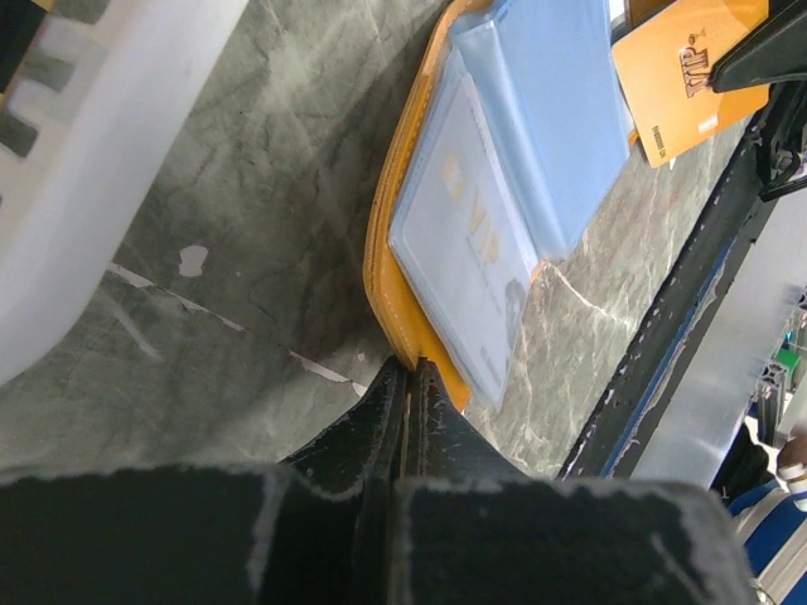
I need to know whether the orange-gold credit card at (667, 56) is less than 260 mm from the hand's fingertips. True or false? true
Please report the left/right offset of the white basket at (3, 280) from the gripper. left by 41 mm
